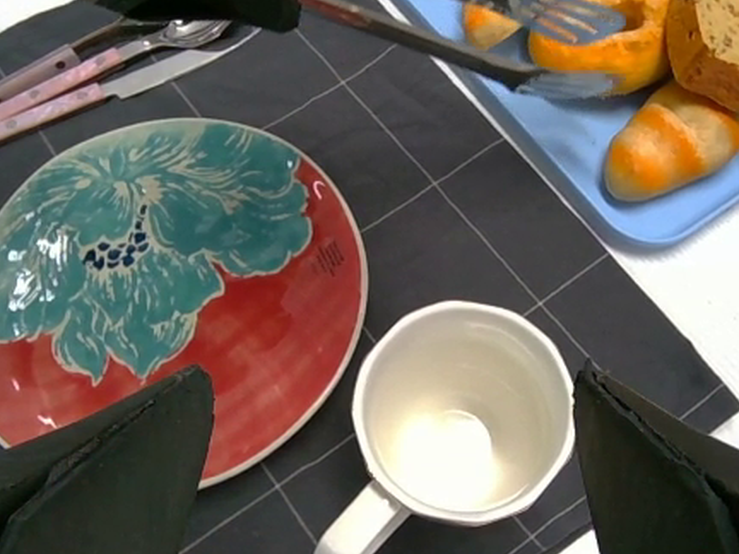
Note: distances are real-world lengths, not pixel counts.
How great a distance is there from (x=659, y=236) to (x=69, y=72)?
38.5 centimetres

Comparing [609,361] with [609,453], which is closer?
[609,453]

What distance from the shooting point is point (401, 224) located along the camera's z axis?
15.78 inches

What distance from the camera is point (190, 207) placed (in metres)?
0.405

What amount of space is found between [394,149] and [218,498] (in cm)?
22.8

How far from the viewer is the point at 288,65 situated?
45.3cm

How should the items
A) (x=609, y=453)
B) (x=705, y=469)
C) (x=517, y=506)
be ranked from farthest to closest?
1. (x=517, y=506)
2. (x=609, y=453)
3. (x=705, y=469)

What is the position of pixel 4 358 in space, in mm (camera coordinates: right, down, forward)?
(-193, 44, 367)

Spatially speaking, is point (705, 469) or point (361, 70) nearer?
point (705, 469)

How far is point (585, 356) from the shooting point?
360 mm

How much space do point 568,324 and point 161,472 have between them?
291 mm

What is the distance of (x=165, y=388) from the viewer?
0.124m

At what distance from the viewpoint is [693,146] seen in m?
0.371

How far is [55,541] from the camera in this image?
82mm

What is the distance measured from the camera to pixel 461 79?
0.441 metres

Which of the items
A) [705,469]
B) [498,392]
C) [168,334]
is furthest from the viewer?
[168,334]

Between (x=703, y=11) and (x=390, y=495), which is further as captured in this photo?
(x=703, y=11)

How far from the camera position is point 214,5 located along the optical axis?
26.8 centimetres

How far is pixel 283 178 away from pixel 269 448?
0.514ft

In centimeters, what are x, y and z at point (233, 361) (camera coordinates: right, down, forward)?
(-7.3, 4.6, 36.6)

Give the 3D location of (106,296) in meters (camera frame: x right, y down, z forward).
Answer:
(-0.147, 0.011, 0.387)

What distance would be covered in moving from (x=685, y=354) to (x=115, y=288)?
1.050 feet

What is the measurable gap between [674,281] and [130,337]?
0.309 metres
